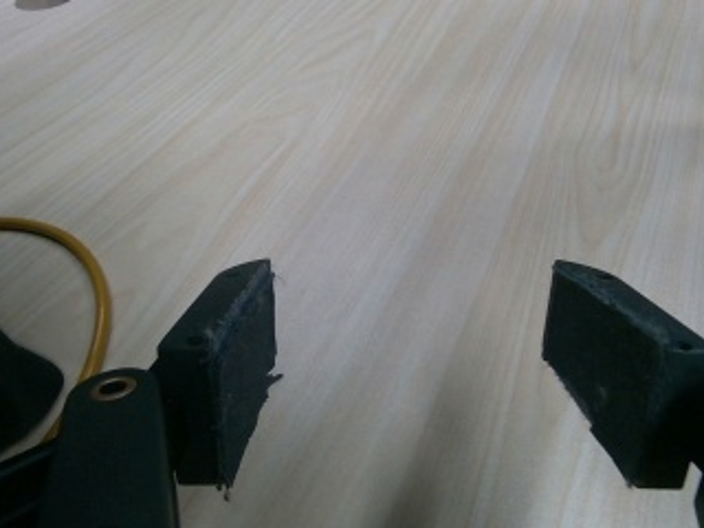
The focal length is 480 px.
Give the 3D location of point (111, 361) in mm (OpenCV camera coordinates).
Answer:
(-90, 37, 181)

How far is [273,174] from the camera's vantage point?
24.1cm

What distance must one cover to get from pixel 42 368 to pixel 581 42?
344 millimetres

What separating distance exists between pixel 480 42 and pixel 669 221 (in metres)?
0.17

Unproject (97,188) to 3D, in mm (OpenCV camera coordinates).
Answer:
(-127, -38, 243)

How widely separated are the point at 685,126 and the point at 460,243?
0.15m

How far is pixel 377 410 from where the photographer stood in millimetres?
162

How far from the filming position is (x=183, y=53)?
1.058 ft

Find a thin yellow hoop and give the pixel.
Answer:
[69,249]

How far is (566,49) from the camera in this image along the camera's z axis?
300mm

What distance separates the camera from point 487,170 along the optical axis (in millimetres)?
234

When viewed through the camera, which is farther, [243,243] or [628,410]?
[243,243]

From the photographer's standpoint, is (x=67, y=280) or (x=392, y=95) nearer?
(x=67, y=280)

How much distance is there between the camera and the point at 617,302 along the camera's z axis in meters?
0.08

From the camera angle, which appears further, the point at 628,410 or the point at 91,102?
the point at 91,102

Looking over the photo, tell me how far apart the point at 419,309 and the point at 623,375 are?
111mm

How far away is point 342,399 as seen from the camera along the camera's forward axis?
0.17 metres

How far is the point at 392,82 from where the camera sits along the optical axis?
286 millimetres
